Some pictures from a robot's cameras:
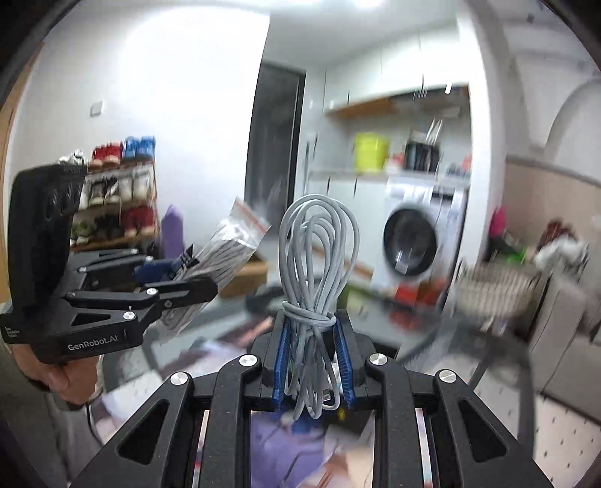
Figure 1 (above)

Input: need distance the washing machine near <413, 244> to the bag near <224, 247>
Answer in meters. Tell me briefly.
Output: About 1.47 meters, straight-line.
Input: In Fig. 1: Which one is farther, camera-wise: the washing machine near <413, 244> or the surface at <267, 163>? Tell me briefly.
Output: Farther: the surface at <267, 163>
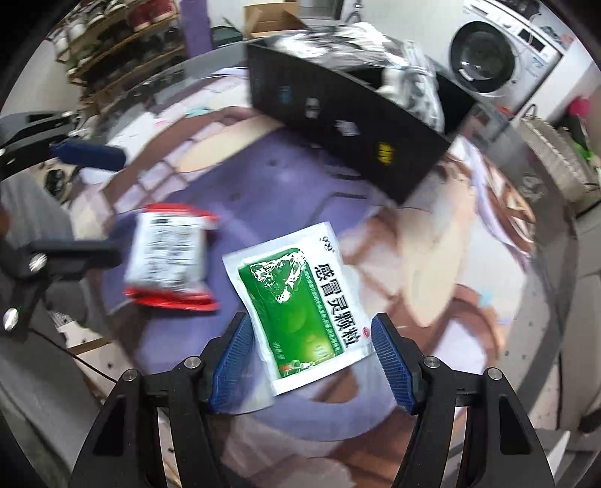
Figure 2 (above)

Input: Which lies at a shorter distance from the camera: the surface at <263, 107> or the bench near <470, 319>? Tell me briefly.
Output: The nearer one is the bench near <470, 319>.
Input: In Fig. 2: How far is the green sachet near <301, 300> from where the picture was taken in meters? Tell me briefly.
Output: I'd say 0.13 meters.
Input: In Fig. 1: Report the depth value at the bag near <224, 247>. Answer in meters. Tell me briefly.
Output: 0.16 meters, roughly.
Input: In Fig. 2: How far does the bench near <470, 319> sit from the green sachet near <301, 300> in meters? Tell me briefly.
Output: Straight line: 0.13 meters.
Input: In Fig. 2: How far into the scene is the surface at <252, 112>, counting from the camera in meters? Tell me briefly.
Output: Estimated at 0.18 meters.
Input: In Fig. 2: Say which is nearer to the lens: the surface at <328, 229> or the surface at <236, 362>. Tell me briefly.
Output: The surface at <236, 362> sits closer.
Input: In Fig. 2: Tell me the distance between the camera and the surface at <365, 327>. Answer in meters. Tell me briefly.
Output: I'd say 0.13 meters.
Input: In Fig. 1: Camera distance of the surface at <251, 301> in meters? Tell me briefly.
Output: That's 0.56 meters.
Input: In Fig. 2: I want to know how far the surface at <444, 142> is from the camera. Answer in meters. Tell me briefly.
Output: That's 0.10 meters.
